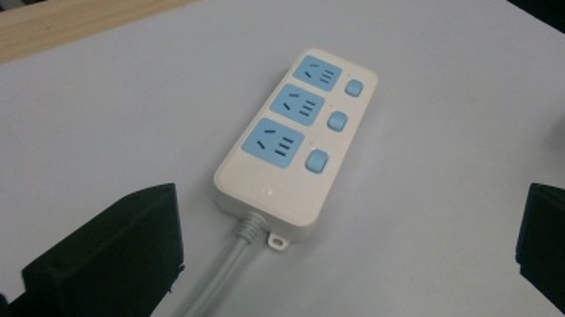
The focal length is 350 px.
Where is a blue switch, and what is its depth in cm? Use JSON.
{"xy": [318, 156], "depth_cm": 23.9}
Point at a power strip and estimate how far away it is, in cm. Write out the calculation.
Position in the image: (278, 168)
Edges: (251, 124), (339, 168)
Size in pixels = sqrt((339 - 251)^2 + (168 - 124)^2) = 98 px
Real size ≈ 7.0 cm
Depth = focal length * real size / size in pixels = 350 * 7.0 / 98 = 25.0 cm
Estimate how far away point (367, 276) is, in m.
0.23
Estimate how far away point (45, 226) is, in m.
0.21
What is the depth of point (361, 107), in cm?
27.5
